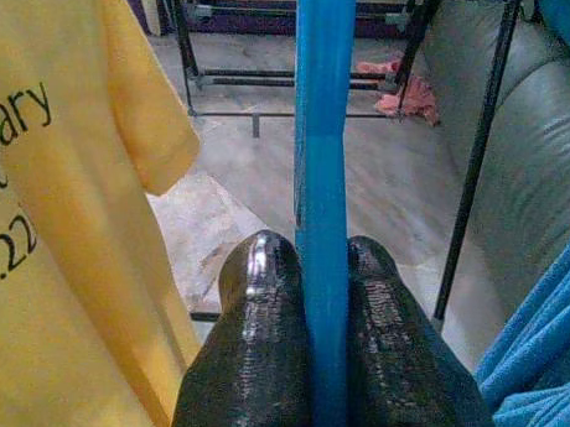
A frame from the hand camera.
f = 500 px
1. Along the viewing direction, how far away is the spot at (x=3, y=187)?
Approximately 26 centimetres.
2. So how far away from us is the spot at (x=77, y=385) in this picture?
Approximately 33 centimetres.
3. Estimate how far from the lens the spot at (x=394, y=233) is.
Approximately 106 centimetres.
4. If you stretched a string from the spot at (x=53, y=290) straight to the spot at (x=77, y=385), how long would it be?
Approximately 7 centimetres.
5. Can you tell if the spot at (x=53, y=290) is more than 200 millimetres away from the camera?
Yes.
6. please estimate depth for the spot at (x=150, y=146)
Approximately 41 centimetres.
